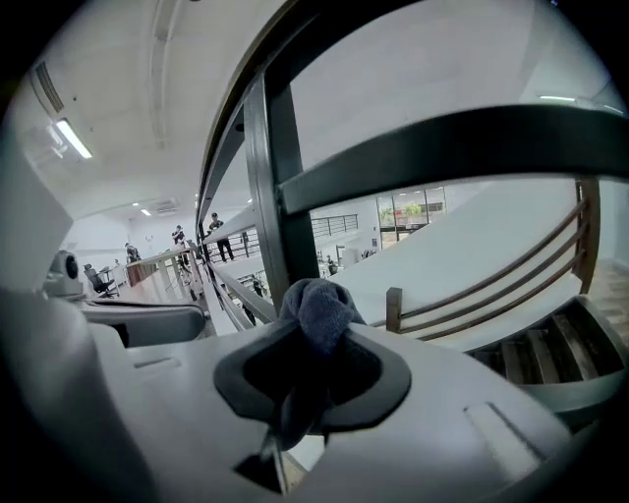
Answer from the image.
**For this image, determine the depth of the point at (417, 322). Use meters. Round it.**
approximately 1.35m

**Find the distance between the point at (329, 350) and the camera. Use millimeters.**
approximately 87mm

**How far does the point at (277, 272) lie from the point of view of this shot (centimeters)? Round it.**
approximately 16cm

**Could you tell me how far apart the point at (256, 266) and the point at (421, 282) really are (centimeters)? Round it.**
approximately 397cm

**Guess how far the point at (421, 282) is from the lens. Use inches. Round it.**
approximately 51in

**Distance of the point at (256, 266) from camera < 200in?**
yes

